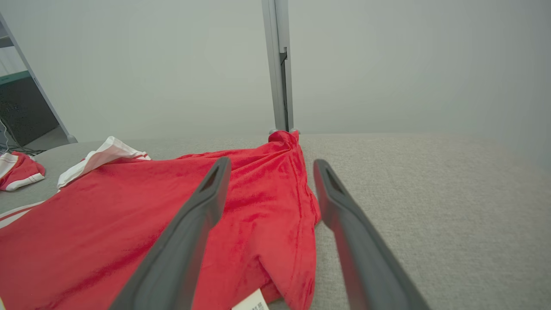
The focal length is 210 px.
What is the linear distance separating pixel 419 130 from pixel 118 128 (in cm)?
112.8

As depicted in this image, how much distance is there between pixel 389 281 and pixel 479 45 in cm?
74.0

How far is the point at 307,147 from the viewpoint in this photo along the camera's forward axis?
14.89 inches

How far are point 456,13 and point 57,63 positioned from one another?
50.97 inches

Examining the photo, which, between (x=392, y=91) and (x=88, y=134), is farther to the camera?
(x=88, y=134)

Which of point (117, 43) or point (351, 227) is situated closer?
point (351, 227)

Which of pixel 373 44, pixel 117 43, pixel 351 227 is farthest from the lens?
pixel 117 43

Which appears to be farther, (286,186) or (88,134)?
(88,134)

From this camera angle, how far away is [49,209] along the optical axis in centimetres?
25.3

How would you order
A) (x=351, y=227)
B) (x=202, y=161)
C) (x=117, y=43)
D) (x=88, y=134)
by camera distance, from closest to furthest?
(x=351, y=227)
(x=202, y=161)
(x=117, y=43)
(x=88, y=134)

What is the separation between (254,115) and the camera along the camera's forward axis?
0.726m

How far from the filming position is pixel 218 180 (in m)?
0.089

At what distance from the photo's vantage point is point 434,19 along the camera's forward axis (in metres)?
0.503

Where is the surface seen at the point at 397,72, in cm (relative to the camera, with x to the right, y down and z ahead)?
(34.8, -22.5, 58.1)

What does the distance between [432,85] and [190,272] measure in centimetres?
73.9

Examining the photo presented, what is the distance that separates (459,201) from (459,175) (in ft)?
0.198

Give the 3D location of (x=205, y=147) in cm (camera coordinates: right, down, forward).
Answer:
(-13.5, -1.0, 41.4)

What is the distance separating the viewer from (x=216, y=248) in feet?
0.690

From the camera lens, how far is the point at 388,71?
58.3 centimetres

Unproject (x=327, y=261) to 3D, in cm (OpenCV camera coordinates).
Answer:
(5.0, 10.0, 19.2)

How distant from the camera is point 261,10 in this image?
22.20 inches

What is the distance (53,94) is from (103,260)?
104.2 centimetres

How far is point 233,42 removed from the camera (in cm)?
61.7
